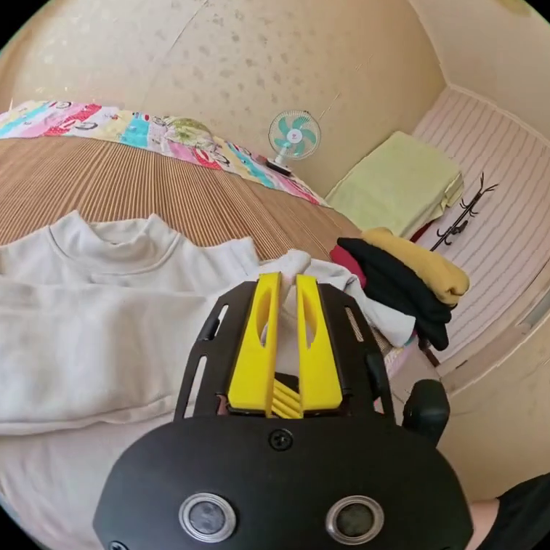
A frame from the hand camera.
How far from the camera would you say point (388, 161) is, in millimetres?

2116

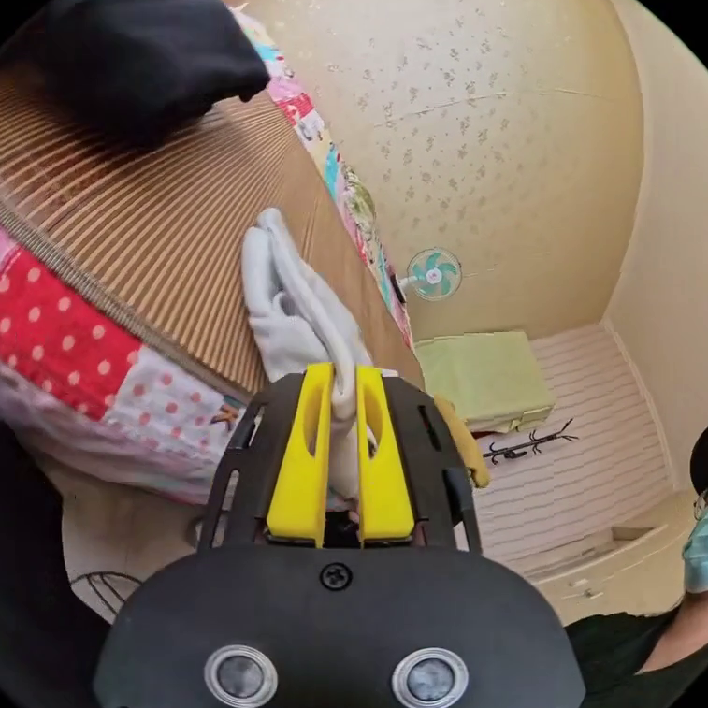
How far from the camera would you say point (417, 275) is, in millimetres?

2168

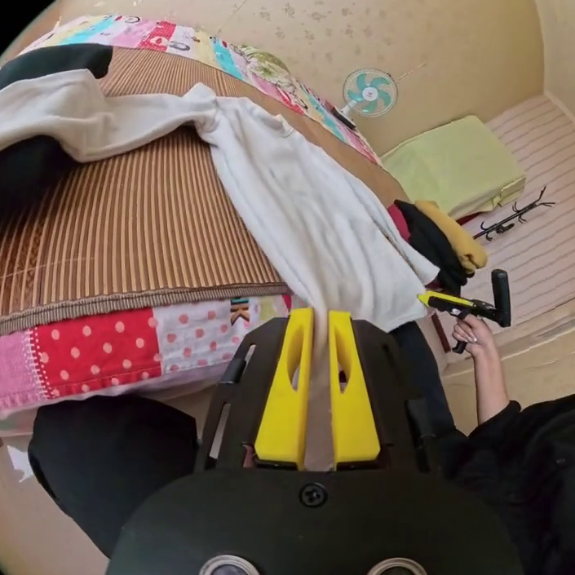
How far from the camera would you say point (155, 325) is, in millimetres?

233

